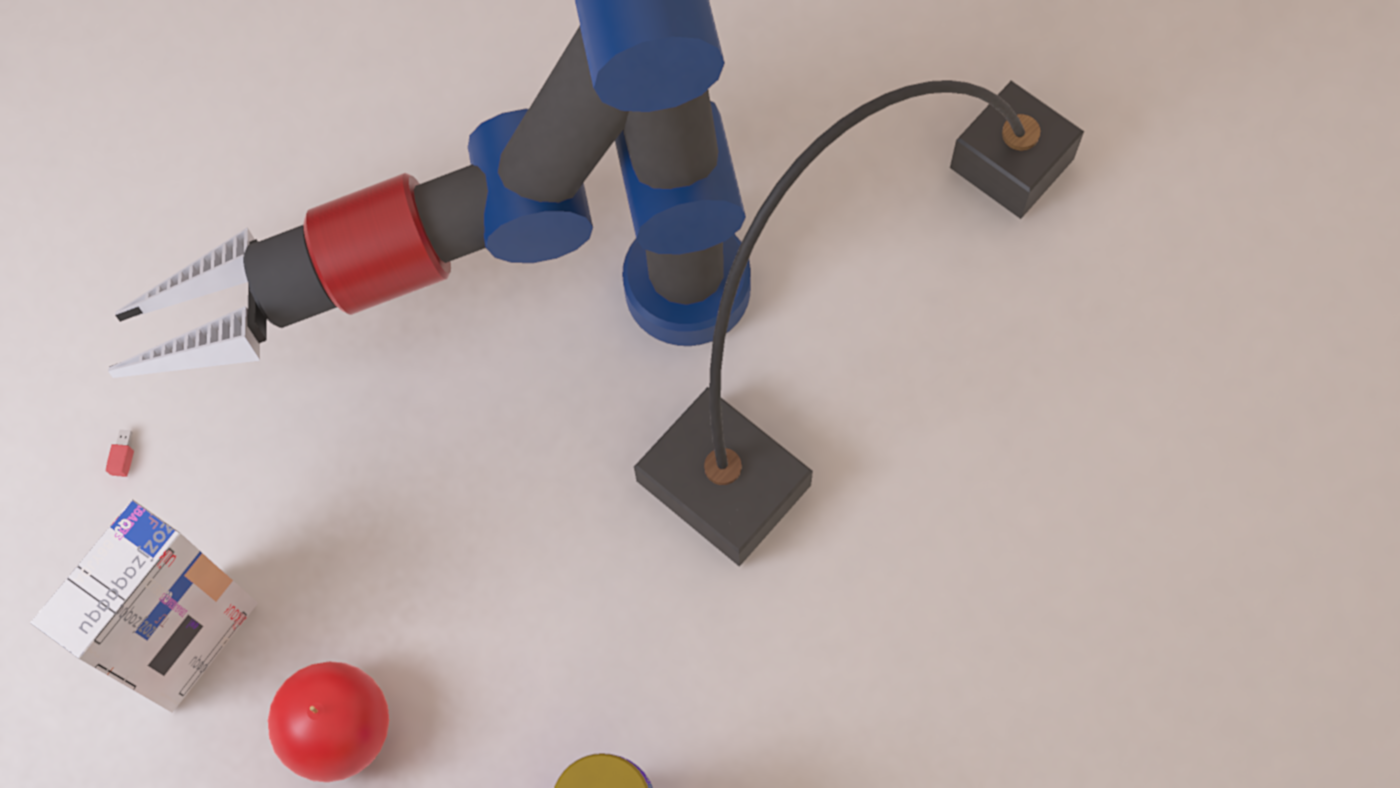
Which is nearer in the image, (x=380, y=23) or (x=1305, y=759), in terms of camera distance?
(x=1305, y=759)

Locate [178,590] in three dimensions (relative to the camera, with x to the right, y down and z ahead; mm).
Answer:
(-321, 121, 1045)

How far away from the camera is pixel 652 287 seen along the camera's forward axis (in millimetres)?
1204

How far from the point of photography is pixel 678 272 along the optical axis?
1150 mm

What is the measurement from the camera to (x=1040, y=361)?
3.982 ft

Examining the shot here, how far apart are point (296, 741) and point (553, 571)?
0.21 m

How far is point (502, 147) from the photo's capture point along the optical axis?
1085 mm

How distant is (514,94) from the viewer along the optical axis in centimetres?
130.4

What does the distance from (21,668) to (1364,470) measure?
93.1 centimetres

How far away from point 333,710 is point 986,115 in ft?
2.02

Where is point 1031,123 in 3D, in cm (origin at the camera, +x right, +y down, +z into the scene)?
(23.9, -19.5, 122.5)

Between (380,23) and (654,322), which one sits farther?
(380,23)

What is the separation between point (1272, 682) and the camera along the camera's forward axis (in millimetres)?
1128

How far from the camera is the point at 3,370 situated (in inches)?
48.50

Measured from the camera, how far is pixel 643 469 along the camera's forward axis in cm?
115.4

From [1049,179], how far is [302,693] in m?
0.64

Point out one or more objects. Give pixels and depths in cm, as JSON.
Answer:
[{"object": "box", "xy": [146, 608], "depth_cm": 102.0}]

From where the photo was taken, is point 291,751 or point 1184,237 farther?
point 1184,237
